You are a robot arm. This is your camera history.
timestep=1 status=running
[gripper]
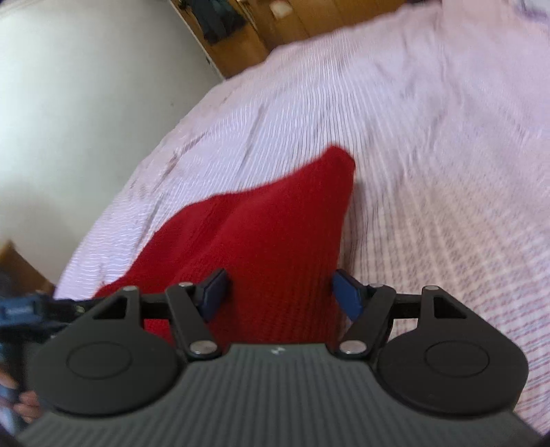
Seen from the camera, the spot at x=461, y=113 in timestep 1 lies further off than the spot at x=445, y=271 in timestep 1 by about 11.4 cm.
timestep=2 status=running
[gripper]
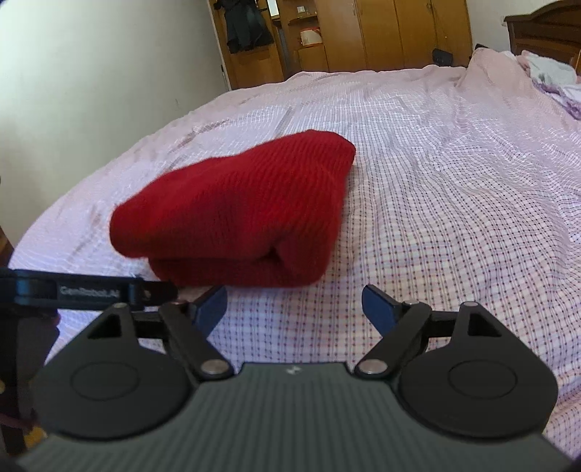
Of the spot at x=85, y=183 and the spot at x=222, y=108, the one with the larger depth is the spot at x=222, y=108.
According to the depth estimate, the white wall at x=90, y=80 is 134.0 cm from the camera.
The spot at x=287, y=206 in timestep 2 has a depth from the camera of 16.6 cm.
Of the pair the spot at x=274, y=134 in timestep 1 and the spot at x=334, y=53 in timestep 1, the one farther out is the spot at x=334, y=53 in timestep 1.
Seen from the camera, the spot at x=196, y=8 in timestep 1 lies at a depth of 213.3 cm.
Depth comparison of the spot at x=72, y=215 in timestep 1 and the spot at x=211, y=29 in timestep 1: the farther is the spot at x=211, y=29 in timestep 1.
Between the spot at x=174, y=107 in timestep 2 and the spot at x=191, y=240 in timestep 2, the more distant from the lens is the spot at x=174, y=107 in timestep 2.
